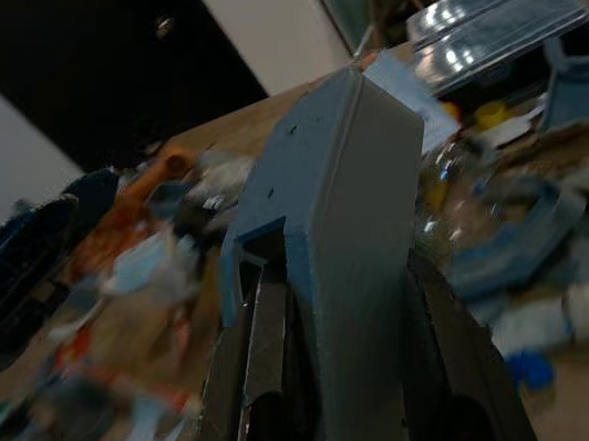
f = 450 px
Depth of the spot at 363,356 from the viewer, in cm?
8.3

Who is nearer to the camera, the spot at 89,311 or the spot at 8,436?
spot at 8,436

Distance of the spot at 353,279 from the lens, in cm?
8.4

